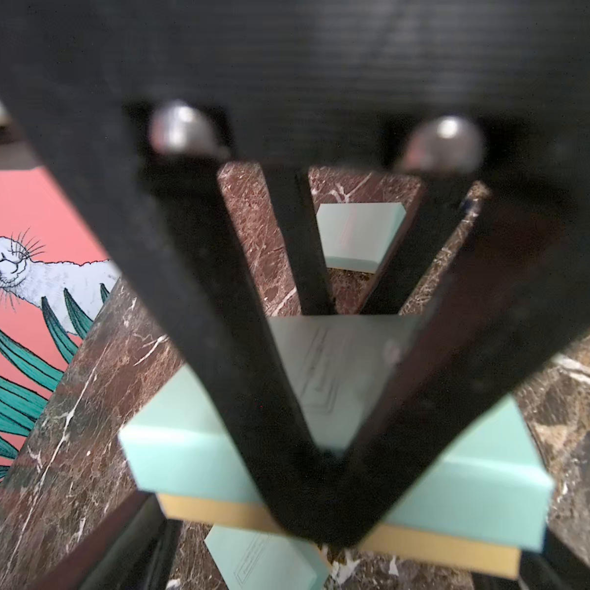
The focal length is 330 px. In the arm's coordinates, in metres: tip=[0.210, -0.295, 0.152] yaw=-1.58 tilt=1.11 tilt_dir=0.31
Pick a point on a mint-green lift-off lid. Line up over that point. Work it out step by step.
Mint-green lift-off lid: at (481, 496)
Where the gripper would land: (317, 473)
Gap right in the image: about 0.046 m
Gap up in the image: about -0.006 m
Image right, in the arm's axes = (cos(yaw), sin(yaw)) = (cos(-1.58), sin(-1.58)) = (-0.009, -1.000)
Image up, in the arm's axes = (-sin(yaw), cos(yaw)) = (1.000, -0.009)
Move = gap right * image right + gap up * image up = 0.046 * (-0.009, -1.000) + (-0.006) * (1.000, -0.009) = (-0.006, -0.046) m
New position = tip + move = (0.210, -0.295) + (-0.006, -0.046) = (0.204, -0.341) m
Distance to move = sqrt((-0.006)^2 + (-0.046)^2) = 0.046 m
Lined up before moving (within 0.02 m)? 0.046 >= 0.02, so no
